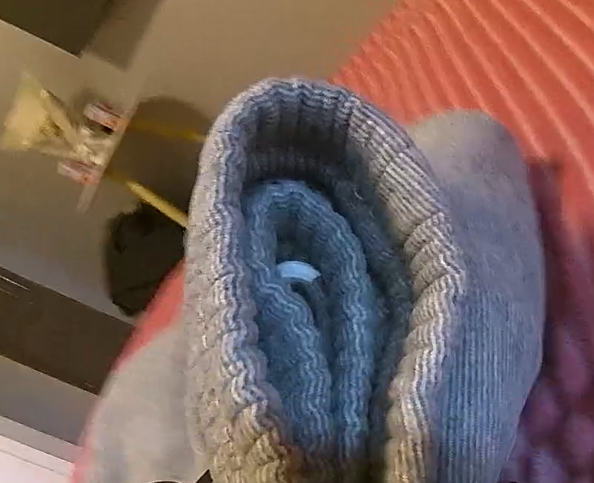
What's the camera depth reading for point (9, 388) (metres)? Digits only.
3.09
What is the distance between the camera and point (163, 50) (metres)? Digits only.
1.80
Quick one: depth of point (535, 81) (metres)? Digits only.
0.20
